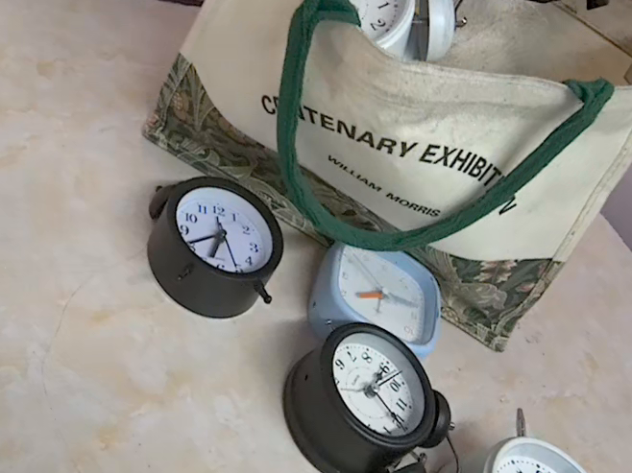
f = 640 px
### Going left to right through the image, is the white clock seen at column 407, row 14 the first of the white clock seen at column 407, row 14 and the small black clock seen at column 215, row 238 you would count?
no

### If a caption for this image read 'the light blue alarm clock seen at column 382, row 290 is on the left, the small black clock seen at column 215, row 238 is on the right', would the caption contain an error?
yes

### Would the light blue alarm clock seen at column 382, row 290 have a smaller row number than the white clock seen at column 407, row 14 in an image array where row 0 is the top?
no

